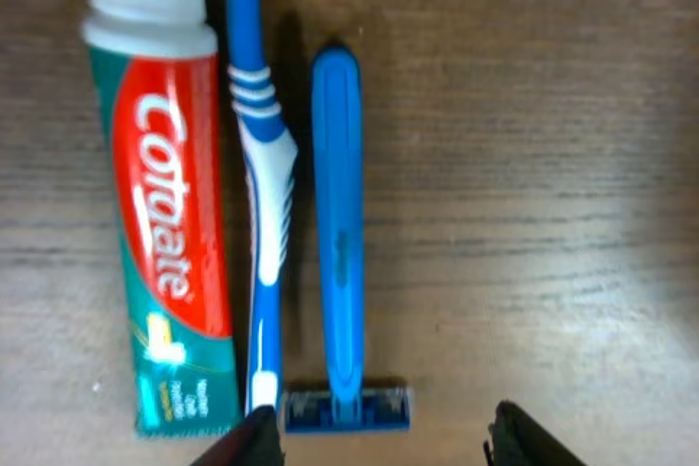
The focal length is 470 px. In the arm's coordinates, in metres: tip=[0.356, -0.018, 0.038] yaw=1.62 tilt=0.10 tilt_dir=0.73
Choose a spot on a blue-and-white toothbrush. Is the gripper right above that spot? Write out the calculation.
Blue-and-white toothbrush: pixel (268, 145)
Where the gripper would land: (376, 293)
Error right in the image: about -0.024 m
Error up in the image: about 0.047 m
Image right, in the arm's axes = (cos(yaw), sin(yaw)) = (cos(1.62), sin(1.62)) = (-0.049, 0.999)
Image up, in the arm's axes = (-sin(yaw), cos(yaw)) = (-0.999, -0.049)
Move = error right * image right + error up * image up = -0.024 * (-0.049, 0.999) + 0.047 * (-0.999, -0.049) = (-0.046, -0.026) m
Goal = tip + move = (0.356, -0.018) + (-0.046, -0.026) = (0.310, -0.044) m
Length of the move = sqrt((-0.046)^2 + (-0.026)^2) = 0.053 m
Lined up (within 0.02 m)? 0.053 >= 0.02, so no
